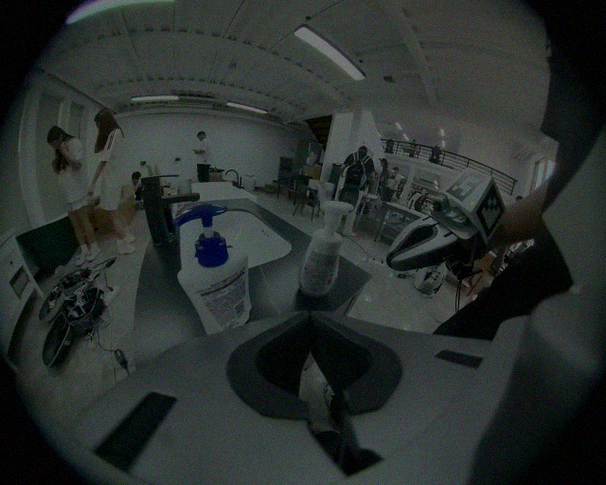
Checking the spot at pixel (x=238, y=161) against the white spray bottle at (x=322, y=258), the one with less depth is the white spray bottle at (x=322, y=258).
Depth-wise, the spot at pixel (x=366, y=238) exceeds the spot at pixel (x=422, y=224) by 2.48 meters.
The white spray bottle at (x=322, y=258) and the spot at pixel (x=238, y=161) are 5.50 meters apart.
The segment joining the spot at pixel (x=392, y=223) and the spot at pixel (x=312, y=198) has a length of 1.82 meters.
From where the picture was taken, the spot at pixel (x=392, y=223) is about 2.55 meters away.
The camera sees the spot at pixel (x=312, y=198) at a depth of 3.23 meters.
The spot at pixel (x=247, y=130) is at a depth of 3.98 meters.
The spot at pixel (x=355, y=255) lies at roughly 2.04 meters from the camera.
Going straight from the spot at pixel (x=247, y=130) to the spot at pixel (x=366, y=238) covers 5.07 meters.
